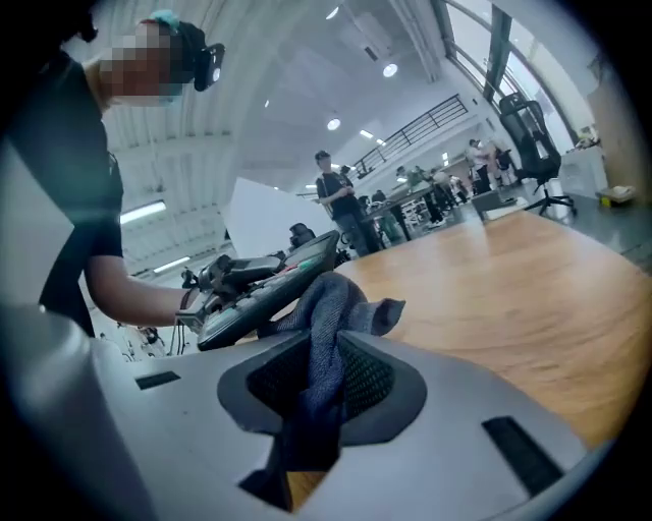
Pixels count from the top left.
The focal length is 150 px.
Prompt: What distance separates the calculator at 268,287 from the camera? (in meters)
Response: 0.15 metres

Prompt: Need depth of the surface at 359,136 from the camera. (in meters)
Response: 5.07 metres

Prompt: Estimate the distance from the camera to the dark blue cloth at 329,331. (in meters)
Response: 0.10 metres

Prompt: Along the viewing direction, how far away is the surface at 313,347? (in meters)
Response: 0.10 metres

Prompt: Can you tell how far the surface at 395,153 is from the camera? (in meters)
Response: 4.83 metres

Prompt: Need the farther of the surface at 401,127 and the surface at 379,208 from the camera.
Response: the surface at 401,127

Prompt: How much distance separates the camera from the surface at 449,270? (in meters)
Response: 0.27 metres

